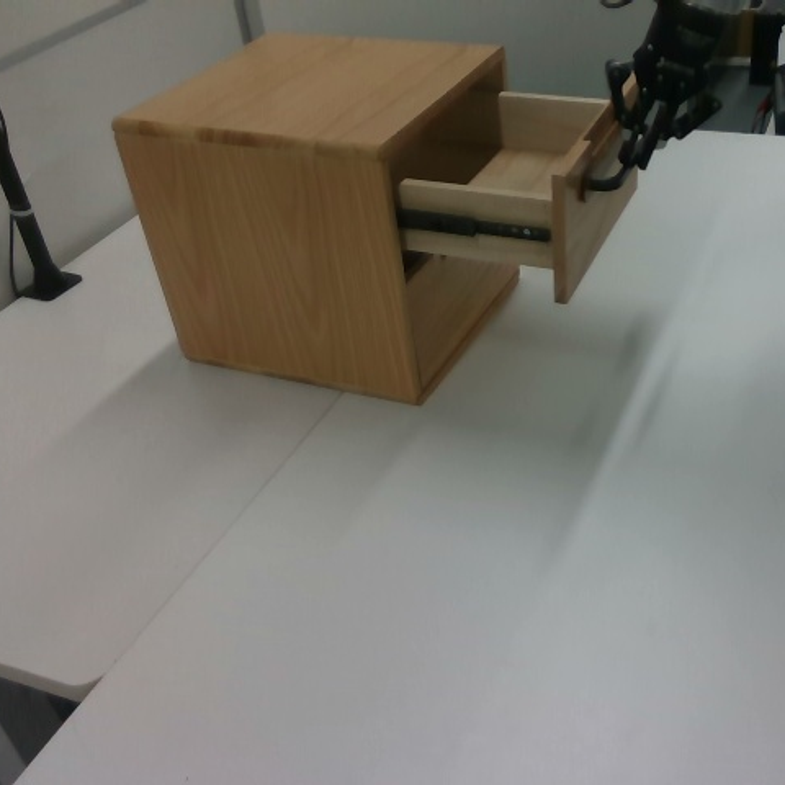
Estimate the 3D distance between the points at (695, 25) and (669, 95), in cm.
8.5
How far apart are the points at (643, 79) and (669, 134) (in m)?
0.072
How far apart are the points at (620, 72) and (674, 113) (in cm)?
7.3
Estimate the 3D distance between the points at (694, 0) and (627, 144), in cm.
17.0
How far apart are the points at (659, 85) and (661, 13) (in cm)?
7.2
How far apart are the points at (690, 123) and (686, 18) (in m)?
0.120
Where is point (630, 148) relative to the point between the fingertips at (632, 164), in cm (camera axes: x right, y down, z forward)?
-0.5, -1.3, -2.3
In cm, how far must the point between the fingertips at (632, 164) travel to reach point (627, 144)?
2.8
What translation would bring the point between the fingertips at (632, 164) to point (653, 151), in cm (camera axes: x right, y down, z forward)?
2.2, -1.1, -1.4
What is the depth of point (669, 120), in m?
1.072
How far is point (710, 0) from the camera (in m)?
0.976
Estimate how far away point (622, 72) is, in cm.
105.1
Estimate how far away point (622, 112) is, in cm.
106.7
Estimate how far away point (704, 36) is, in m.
1.004
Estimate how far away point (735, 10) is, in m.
0.993
